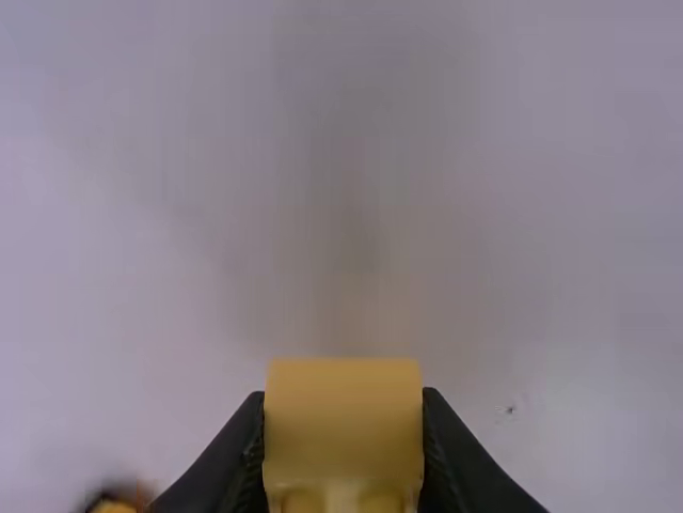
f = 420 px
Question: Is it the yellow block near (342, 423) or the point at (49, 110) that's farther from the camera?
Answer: The point at (49, 110)

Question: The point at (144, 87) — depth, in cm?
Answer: 10.2 centimetres

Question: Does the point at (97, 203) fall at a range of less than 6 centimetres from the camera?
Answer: No

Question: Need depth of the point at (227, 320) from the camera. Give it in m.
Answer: 0.126 metres

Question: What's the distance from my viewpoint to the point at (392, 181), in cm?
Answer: 10.3 centimetres

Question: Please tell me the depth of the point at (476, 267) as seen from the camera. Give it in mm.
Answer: 109 millimetres

